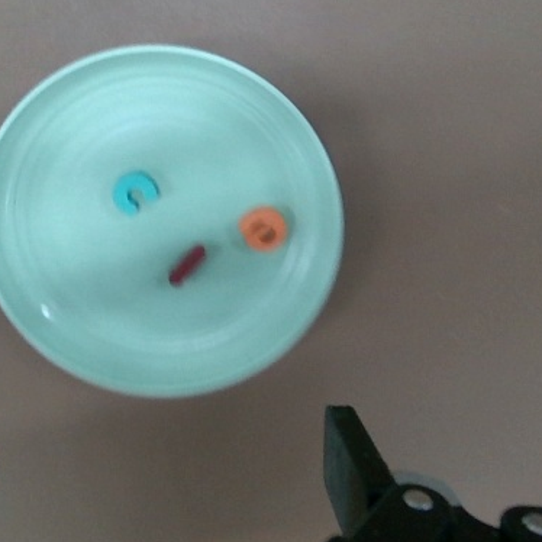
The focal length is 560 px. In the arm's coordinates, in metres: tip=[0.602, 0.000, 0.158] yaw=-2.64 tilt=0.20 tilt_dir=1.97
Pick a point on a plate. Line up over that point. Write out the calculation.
Plate: at (83, 244)
Where the gripper would land: (182, 233)
Gap right in the image ~ -0.057 m
Gap up in the image ~ -0.005 m
Image right, in the arm's axes = (cos(yaw), sin(yaw)) = (cos(-2.64), sin(-2.64)) = (-0.877, -0.481)
Image up, in the arm's axes = (-sin(yaw), cos(yaw)) = (0.481, -0.877)
Move = gap right * image right + gap up * image up = -0.057 * (-0.877, -0.481) + (-0.005) * (0.481, -0.877) = (0.048, 0.032) m
Goal = tip + move = (0.602, 0.000) + (0.048, 0.032) = (0.650, 0.032) m
Length of the move = sqrt(0.048**2 + 0.032**2) = 0.058 m
Already lined up (within 0.02 m)? 0.058 >= 0.02, so no
